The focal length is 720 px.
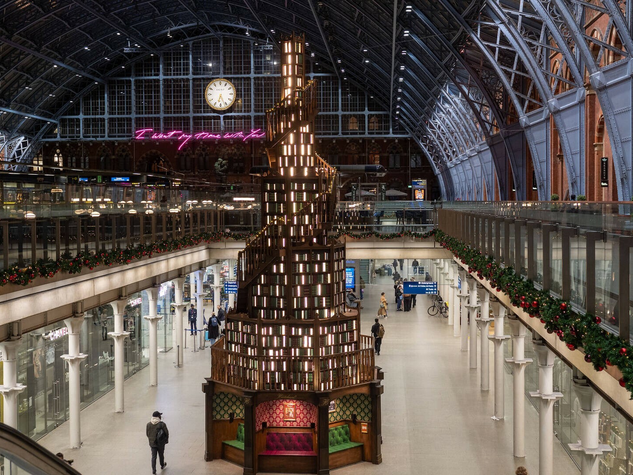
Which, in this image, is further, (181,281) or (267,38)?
(267,38)

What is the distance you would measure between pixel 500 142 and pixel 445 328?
1064 cm

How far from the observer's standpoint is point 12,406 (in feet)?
49.5

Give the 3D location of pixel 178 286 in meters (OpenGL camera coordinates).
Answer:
(-5.37, -1.93, -28.09)

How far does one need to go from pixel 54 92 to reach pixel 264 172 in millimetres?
48099

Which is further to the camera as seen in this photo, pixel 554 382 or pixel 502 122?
pixel 502 122

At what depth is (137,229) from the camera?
21.9 m

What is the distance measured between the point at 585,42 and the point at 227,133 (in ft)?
154

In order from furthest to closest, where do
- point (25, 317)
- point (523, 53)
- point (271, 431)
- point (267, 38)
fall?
point (267, 38) > point (523, 53) > point (271, 431) > point (25, 317)

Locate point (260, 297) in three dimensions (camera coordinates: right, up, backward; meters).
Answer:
(-1.45, -1.54, -18.58)

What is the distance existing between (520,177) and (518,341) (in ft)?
69.1

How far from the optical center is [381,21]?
1483 inches

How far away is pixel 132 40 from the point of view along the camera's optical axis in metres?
59.6

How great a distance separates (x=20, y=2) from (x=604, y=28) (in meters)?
35.4

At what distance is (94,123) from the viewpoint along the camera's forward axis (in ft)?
219

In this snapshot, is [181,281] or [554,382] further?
[181,281]

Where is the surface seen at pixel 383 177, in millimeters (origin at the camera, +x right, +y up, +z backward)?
(6272, 5616, -68466)

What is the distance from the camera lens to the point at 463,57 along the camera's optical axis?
1372 inches

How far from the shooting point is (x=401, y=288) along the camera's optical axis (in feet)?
152

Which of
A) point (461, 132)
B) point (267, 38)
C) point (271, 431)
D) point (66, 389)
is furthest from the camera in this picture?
point (267, 38)

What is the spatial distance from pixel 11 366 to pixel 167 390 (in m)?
10.2

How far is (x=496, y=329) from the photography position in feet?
65.2

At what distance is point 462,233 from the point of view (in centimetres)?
2392
